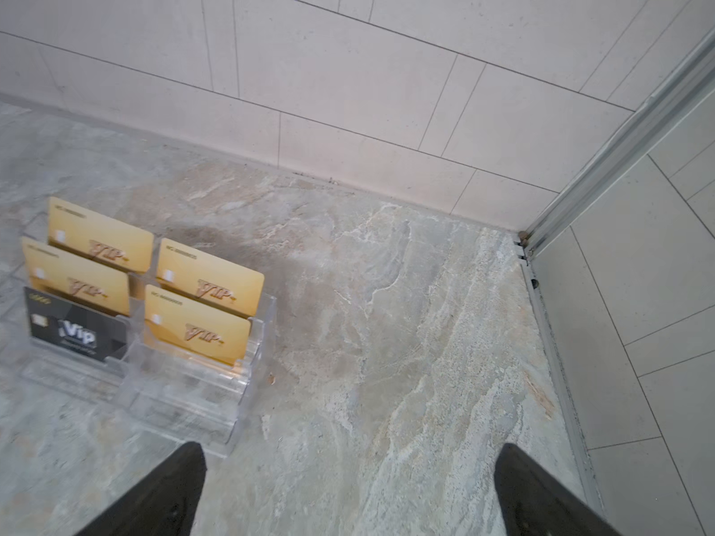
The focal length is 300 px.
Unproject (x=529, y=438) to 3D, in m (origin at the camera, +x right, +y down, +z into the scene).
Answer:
(0.195, 0.182, 0.342)

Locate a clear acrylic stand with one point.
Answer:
(189,389)

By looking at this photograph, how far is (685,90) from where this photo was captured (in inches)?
15.38

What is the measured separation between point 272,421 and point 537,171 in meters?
0.51

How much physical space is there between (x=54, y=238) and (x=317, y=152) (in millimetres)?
355

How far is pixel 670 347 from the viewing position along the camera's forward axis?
33.2cm

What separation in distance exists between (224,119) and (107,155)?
0.18 metres

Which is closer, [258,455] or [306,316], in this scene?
[258,455]

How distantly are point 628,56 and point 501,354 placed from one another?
14.65 inches

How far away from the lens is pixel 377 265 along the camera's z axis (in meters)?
0.44

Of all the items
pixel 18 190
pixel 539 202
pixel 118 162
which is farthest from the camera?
pixel 539 202

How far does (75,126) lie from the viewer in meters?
0.46

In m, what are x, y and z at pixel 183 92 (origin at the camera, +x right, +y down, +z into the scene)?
(-0.263, -0.245, 0.455)

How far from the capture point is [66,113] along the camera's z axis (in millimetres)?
471

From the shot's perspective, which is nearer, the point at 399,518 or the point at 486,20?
the point at 399,518

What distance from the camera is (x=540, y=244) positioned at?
53.6cm

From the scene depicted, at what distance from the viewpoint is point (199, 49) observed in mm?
420

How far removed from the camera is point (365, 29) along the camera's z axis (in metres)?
0.39
